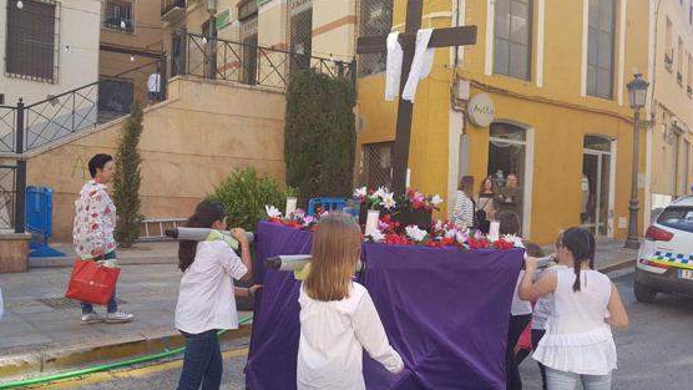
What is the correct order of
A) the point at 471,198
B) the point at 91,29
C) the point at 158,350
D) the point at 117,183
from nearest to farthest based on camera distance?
the point at 158,350
the point at 471,198
the point at 117,183
the point at 91,29

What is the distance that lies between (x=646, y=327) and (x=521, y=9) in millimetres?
9275

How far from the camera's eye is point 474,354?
13.6 ft

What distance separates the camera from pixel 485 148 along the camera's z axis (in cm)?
1361

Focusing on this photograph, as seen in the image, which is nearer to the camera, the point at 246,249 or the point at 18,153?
the point at 246,249

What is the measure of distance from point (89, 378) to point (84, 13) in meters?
16.3

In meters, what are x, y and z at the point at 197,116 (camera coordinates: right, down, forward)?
(-3.31, -1.74, 13.79)

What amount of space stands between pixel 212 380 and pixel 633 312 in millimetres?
6294

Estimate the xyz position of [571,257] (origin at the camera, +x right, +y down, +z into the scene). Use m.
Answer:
(1.30, 0.36, 3.61)

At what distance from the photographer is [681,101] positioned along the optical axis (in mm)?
21852

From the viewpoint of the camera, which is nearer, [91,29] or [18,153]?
[18,153]

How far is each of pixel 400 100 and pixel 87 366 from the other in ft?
11.9

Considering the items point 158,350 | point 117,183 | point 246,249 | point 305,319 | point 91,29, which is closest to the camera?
point 305,319

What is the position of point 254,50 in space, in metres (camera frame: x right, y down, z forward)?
(-2.73, -4.31, 18.50)

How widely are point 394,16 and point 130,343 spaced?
1019 centimetres

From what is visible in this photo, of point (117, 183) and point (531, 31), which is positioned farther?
point (531, 31)

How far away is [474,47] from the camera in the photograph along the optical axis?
525 inches

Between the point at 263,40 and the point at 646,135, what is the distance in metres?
11.5

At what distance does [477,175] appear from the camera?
13.5 metres

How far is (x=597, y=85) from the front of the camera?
16630 millimetres

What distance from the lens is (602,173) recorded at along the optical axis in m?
16.8

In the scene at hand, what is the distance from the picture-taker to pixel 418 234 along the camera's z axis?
3984mm

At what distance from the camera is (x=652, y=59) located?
1817 cm
